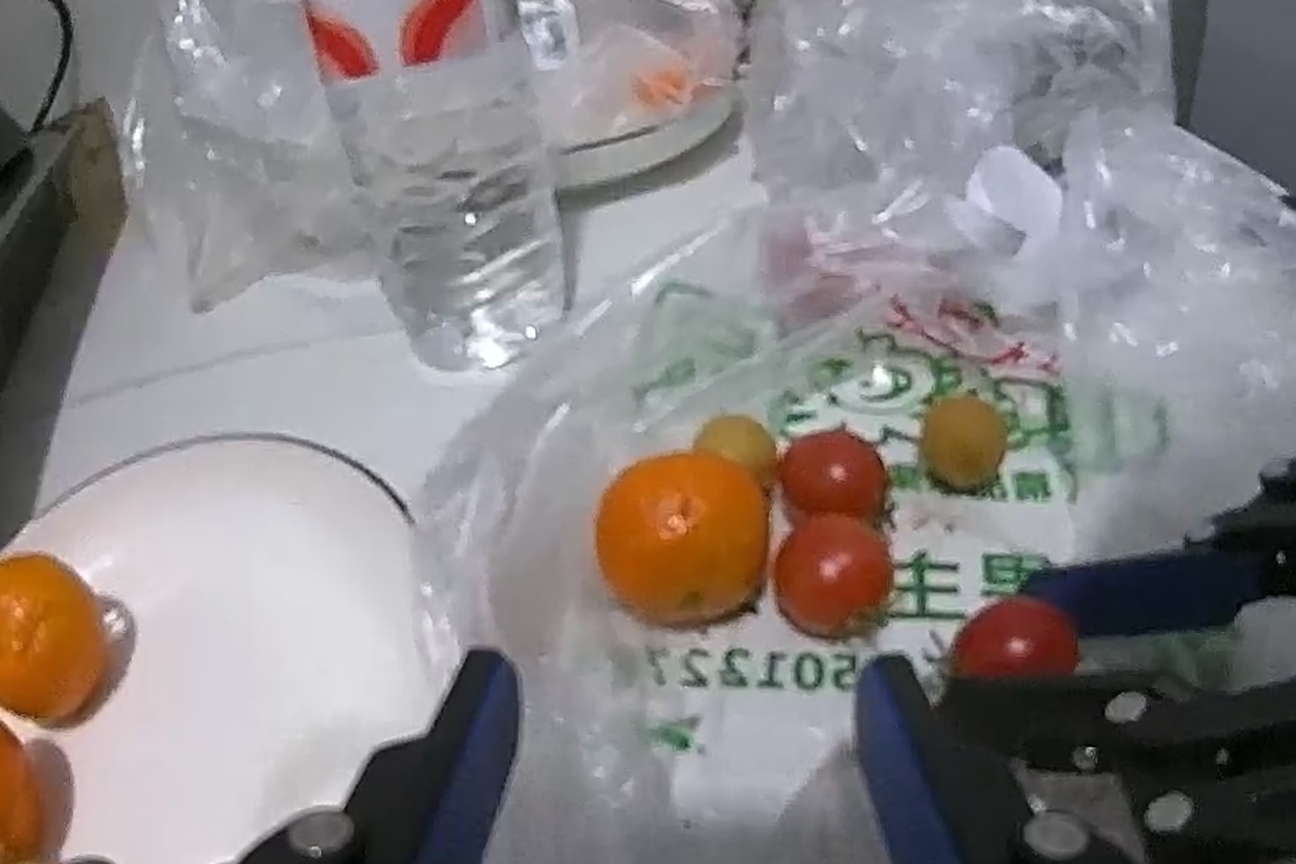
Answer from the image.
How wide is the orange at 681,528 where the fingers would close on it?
about 39 mm
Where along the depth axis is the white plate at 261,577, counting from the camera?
about 211 mm
